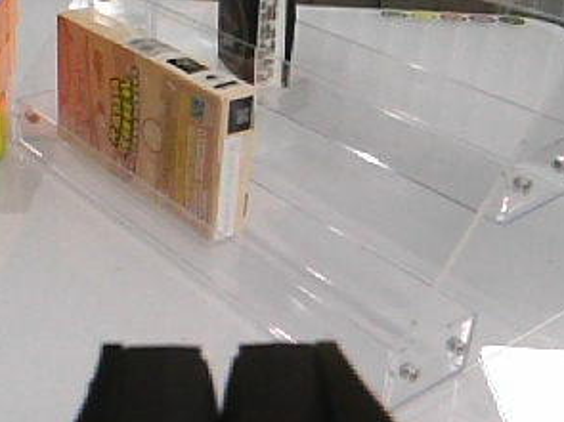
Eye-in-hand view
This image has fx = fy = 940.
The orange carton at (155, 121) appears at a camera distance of 0.501 metres.
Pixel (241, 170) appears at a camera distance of 0.482 metres.
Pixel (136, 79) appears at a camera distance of 0.504 metres.
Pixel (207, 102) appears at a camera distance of 0.462 metres.
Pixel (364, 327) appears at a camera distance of 0.449 metres.
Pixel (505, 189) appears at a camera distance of 0.387 metres.
